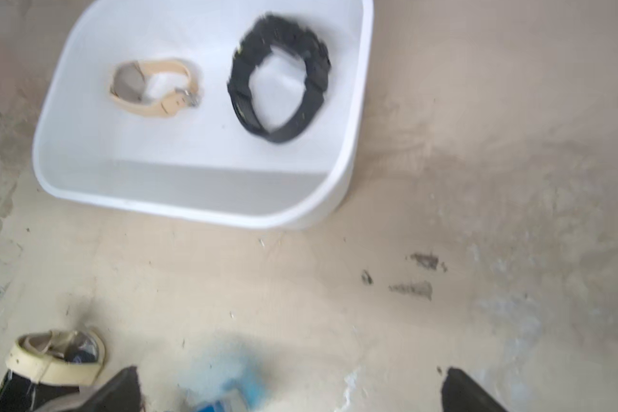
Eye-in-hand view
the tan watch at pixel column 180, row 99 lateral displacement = 9.9 cm to the left
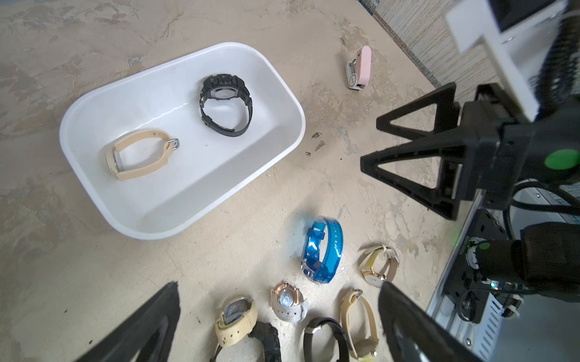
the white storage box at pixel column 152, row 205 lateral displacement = 15.4 cm to the left
